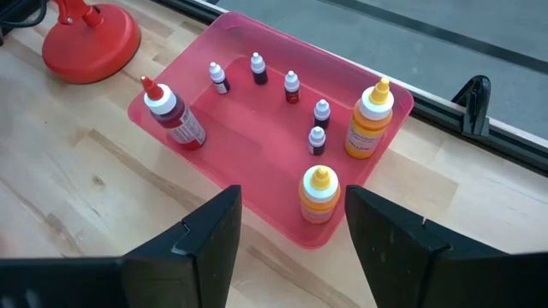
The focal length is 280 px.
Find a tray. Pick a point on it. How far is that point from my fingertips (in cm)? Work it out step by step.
Where the fingertips would meet: pixel (299, 200), depth ~ 10.9 cm
Tray: pixel (258, 162), depth ~ 33.4 cm
Ahead = object depth - fingertip depth = 33.4 - 10.9 = 22.5 cm
Right of the fingertips ~ -2.8 cm
Down from the fingertips ~ -0.6 cm
Total distance = sqrt(ahead**2 + right**2 + down**2) = sqrt(22.5**2 + (-2.8)**2 + (-0.6)**2) = 22.7 cm
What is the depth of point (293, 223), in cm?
30.1
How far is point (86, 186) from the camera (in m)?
0.347
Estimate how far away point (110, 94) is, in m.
0.406
